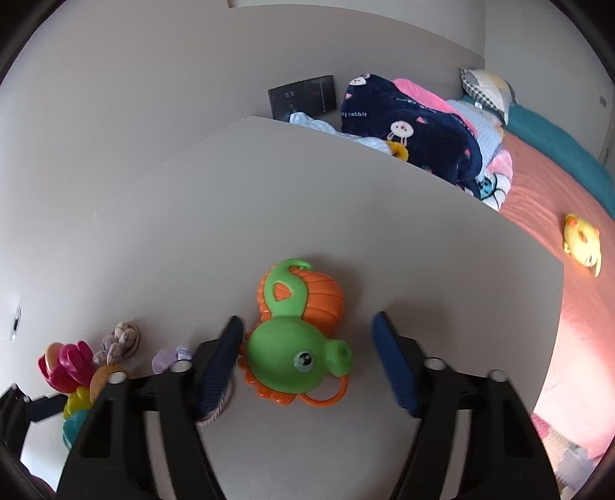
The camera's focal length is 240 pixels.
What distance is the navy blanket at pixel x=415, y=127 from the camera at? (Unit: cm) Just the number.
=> 32.2
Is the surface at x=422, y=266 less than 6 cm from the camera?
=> Nope
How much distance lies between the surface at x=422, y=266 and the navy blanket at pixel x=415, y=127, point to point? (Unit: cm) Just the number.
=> 31.1
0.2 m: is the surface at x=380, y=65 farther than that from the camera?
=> Yep
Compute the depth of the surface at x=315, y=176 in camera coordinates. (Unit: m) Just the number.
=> 0.206
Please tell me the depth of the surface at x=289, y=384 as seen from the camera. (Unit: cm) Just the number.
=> 8.7
